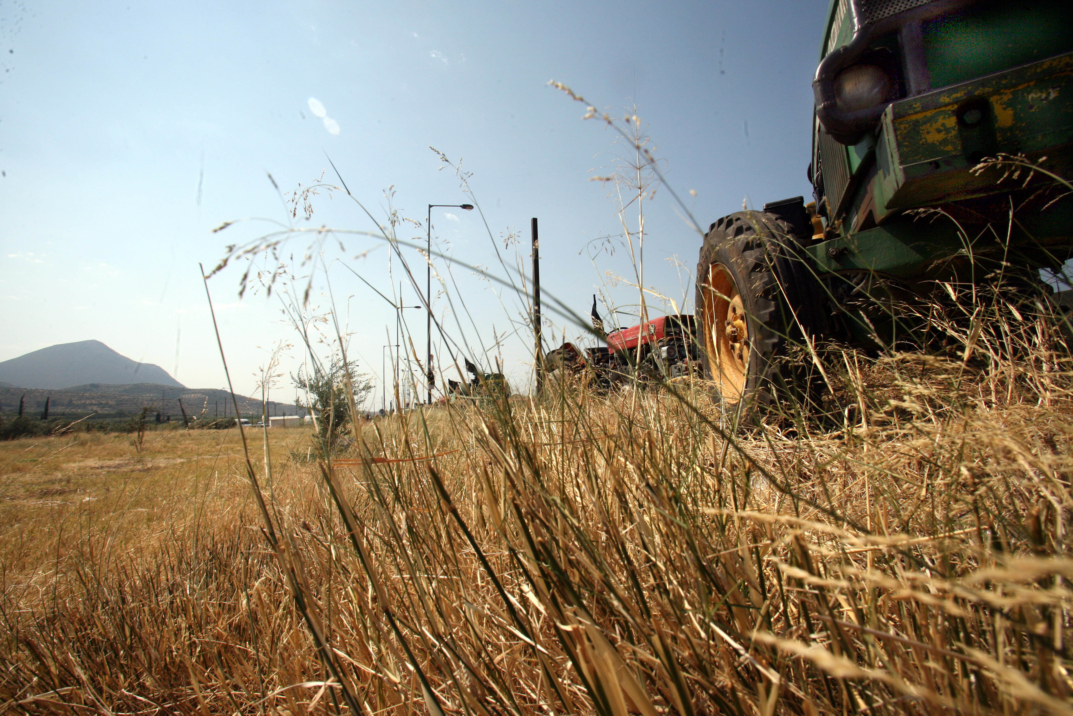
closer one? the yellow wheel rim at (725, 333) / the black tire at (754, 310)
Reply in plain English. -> the black tire
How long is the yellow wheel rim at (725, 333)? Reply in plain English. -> Looks like 3 ft.
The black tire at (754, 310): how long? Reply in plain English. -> About 3 ft, I think.
